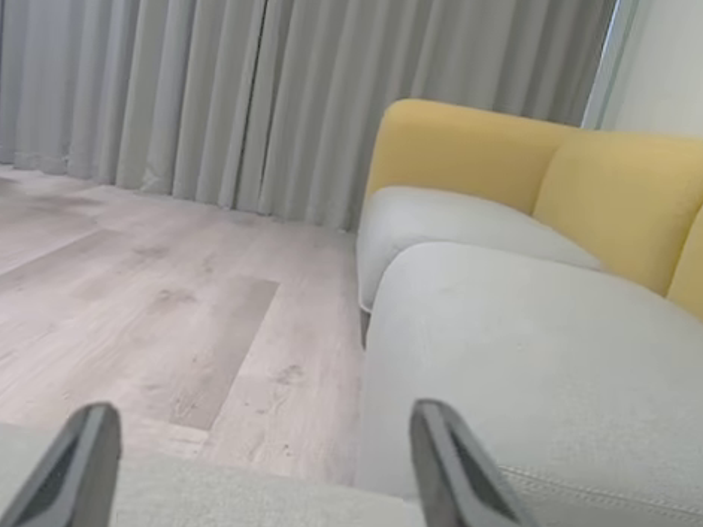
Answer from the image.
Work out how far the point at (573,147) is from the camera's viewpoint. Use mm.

Looks like 2586 millimeters.

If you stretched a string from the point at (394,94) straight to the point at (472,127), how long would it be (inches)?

I get 35.5 inches.

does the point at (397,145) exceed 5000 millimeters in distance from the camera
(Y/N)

N

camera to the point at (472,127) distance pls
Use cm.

Somewhere near 284.2 centimeters.

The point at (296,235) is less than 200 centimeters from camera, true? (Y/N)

N

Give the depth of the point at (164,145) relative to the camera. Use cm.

368.2 centimeters.

